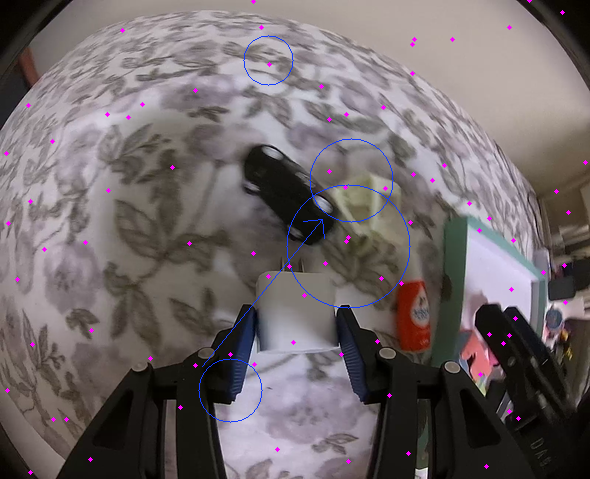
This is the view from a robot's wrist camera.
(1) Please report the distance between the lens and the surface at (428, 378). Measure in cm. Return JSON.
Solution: {"result_cm": 6.4}
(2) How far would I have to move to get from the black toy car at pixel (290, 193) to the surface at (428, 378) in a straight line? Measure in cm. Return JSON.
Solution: {"result_cm": 11.6}
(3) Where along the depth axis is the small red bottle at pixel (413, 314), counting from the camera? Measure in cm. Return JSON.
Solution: {"result_cm": 13.8}
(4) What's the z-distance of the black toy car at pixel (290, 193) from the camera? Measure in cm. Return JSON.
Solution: {"result_cm": 12.8}
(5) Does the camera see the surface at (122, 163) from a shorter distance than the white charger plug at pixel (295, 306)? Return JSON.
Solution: {"result": false}
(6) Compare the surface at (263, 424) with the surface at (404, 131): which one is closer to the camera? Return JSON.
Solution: {"result": "surface at (263, 424)"}
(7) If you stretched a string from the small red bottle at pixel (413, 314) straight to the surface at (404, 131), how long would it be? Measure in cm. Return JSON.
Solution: {"result_cm": 18.8}
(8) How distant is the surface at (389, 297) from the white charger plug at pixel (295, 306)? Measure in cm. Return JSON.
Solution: {"result_cm": 8.4}
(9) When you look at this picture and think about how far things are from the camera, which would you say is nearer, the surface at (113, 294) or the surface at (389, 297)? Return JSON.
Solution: {"result": "surface at (113, 294)"}
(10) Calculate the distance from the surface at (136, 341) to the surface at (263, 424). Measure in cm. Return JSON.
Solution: {"result_cm": 9.8}
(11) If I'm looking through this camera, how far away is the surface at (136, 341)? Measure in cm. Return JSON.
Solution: {"result_cm": 11.1}
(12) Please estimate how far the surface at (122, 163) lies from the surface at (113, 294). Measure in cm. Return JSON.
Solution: {"result_cm": 10.3}
